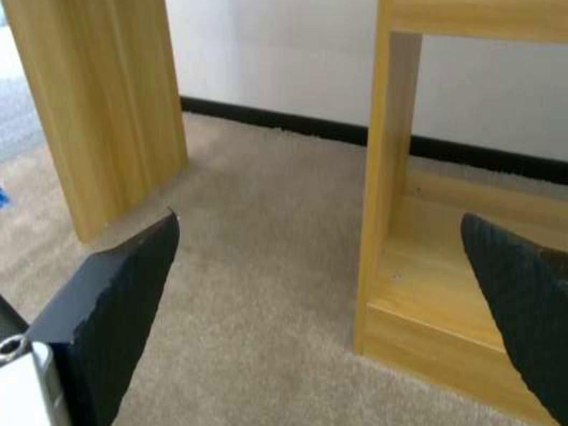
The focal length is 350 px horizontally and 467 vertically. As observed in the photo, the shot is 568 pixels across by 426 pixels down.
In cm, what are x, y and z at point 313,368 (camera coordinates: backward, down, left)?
(-57.5, 19.5, -5.0)

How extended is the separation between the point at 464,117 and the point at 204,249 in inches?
31.03

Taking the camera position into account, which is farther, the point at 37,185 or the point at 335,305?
the point at 37,185

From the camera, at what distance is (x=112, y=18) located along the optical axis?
0.83 m

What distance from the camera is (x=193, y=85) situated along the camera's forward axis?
1391mm

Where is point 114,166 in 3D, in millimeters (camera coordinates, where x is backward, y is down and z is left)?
(-882, -87, 422)

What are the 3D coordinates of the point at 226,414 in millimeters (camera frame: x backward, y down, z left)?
(-524, 230, 87)

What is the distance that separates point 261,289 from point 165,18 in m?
0.64

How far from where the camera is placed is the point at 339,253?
2.551 ft

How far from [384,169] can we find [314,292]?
275 millimetres

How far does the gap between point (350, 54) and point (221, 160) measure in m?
0.47

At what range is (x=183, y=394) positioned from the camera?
55.0cm

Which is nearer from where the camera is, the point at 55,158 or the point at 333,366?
the point at 333,366

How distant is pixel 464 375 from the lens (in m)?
0.51

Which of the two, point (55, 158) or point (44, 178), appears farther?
point (44, 178)

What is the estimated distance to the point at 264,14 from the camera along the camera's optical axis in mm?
1155

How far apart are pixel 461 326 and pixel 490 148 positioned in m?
0.67

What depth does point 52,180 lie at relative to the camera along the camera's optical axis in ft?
3.59

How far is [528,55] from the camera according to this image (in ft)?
2.90

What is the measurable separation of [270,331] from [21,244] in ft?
2.21

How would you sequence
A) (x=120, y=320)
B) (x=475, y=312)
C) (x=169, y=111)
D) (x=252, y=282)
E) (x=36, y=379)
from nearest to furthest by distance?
(x=36, y=379)
(x=120, y=320)
(x=475, y=312)
(x=252, y=282)
(x=169, y=111)

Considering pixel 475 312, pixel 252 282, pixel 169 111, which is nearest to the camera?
pixel 475 312

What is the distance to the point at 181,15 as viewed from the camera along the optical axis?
4.253 feet
